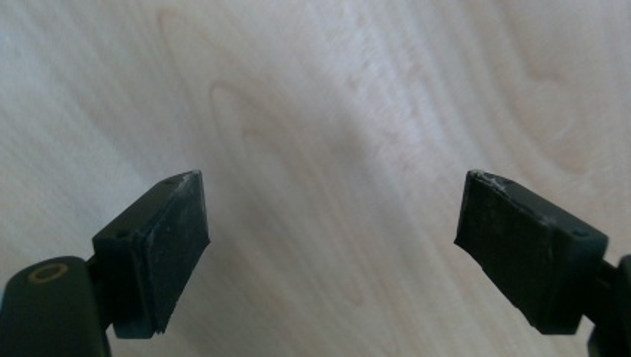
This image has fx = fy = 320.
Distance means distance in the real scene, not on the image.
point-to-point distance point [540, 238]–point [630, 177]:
131 mm
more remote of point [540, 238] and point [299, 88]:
point [299, 88]
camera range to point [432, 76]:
128 mm
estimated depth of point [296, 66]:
122 mm
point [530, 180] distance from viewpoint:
146 mm
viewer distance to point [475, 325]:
167 mm
